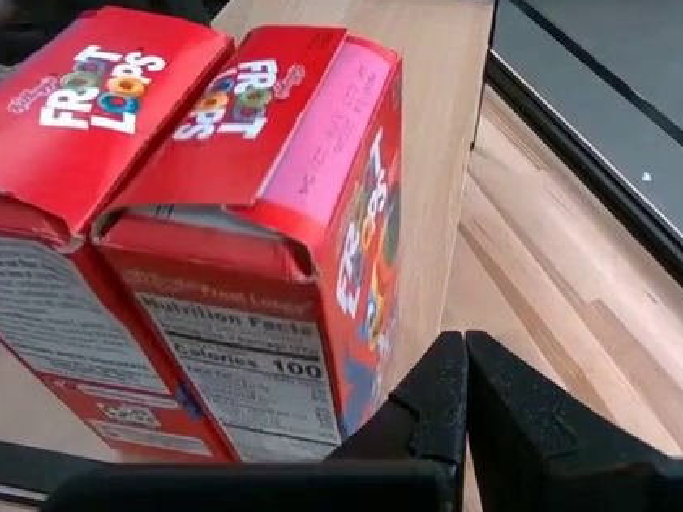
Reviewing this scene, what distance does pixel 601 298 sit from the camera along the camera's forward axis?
0.396 metres

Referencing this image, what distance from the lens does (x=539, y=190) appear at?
1.569ft

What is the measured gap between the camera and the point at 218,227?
9.2 cm

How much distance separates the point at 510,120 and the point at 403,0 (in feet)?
0.652

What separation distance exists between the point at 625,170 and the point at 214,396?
6.394ft

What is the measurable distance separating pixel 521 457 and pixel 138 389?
0.109 m

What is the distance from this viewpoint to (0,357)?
22.6 cm

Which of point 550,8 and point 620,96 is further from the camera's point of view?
point 550,8

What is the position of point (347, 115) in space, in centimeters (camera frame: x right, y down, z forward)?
(0.2, -2.9, 10.8)

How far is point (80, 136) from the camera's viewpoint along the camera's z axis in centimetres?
10.6

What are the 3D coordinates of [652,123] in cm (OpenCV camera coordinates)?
(122.1, -52.2, 191.2)

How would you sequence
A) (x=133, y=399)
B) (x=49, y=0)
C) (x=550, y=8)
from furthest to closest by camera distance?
1. (x=550, y=8)
2. (x=49, y=0)
3. (x=133, y=399)

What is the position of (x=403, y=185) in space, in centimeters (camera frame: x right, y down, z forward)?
(3.4, -3.7, 27.9)

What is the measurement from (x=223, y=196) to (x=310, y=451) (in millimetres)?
90

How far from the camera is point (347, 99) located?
0.111 meters

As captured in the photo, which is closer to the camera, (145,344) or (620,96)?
(145,344)

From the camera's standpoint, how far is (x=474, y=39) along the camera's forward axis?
37.2cm

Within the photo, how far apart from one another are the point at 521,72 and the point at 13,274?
7.873 ft

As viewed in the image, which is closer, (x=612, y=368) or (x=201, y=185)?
(x=201, y=185)

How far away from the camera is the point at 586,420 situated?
0.208 feet

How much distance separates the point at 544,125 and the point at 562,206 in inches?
4.14

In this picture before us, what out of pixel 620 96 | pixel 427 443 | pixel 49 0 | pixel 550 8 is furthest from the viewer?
pixel 550 8

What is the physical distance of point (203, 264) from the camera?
0.092m
